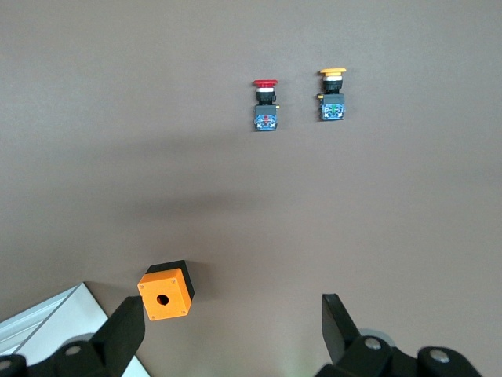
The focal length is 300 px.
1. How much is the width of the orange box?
roughly 9.2cm
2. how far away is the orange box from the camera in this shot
roughly 52.5cm
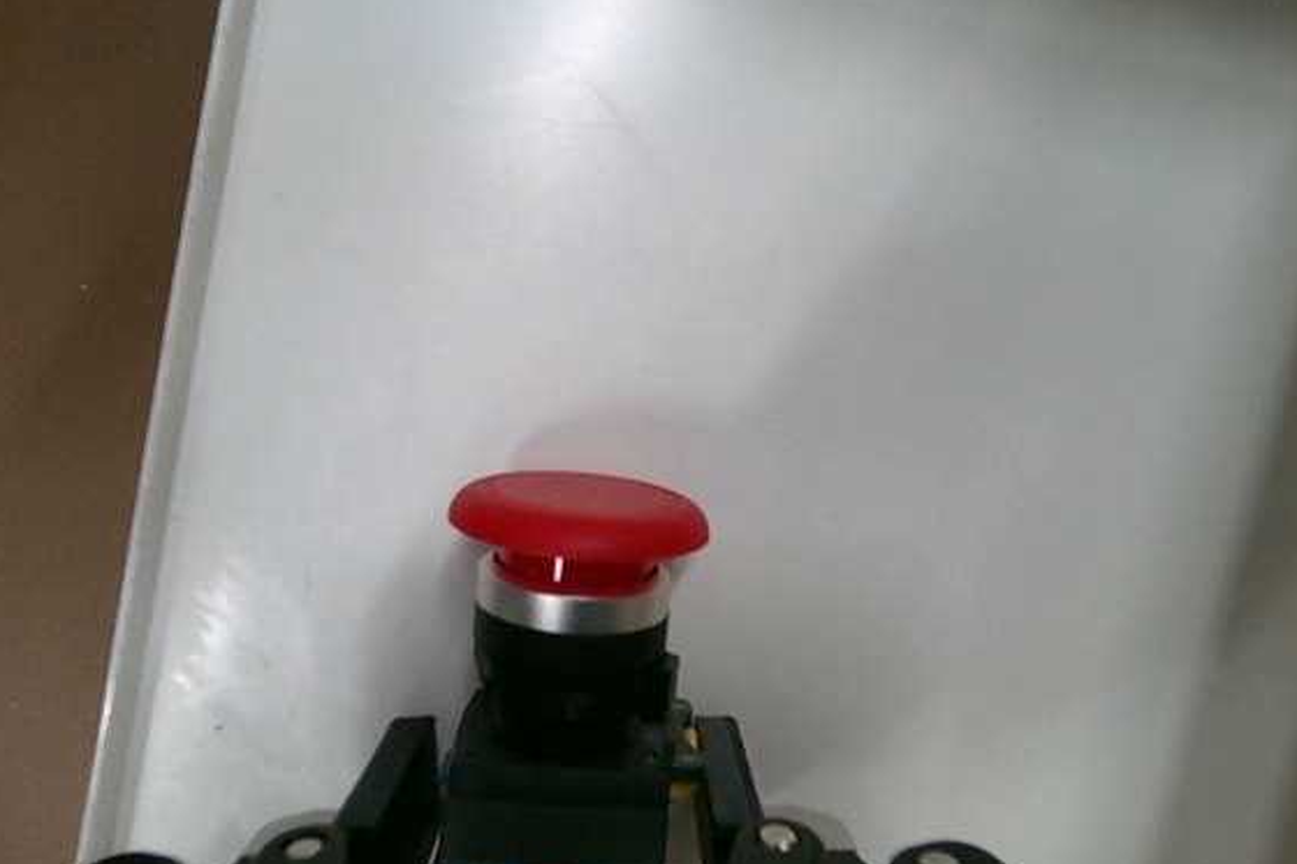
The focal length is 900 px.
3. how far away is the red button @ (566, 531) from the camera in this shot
roughly 12.0cm
